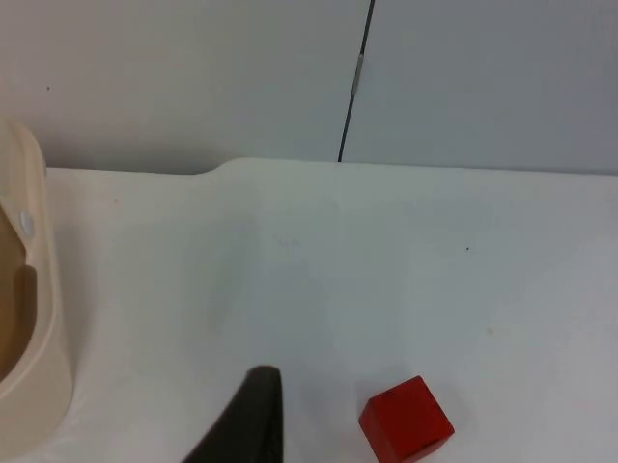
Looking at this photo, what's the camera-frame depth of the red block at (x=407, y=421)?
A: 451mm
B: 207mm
A: 451mm
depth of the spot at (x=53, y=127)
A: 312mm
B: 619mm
B: 619mm
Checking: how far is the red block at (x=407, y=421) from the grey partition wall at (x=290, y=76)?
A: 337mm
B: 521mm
A: 337mm
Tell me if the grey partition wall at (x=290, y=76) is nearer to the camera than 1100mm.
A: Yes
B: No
A: Yes
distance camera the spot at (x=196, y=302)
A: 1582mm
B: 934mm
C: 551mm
C: 551mm
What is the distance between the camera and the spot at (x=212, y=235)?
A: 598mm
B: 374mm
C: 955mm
A: 598mm
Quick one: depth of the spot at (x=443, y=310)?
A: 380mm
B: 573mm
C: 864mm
B: 573mm
